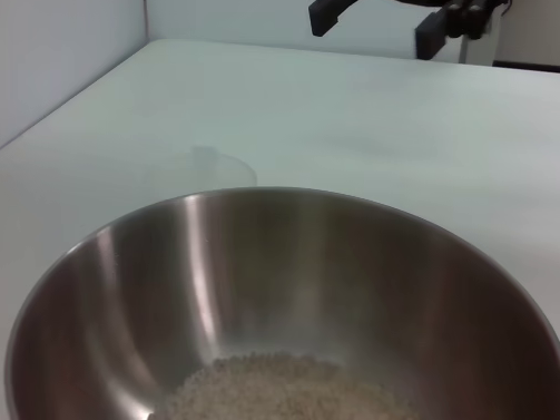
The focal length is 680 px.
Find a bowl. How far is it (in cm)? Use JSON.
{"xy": [197, 280], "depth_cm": 38.6}
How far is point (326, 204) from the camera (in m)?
0.387
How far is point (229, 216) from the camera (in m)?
0.392
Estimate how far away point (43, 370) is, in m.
0.299
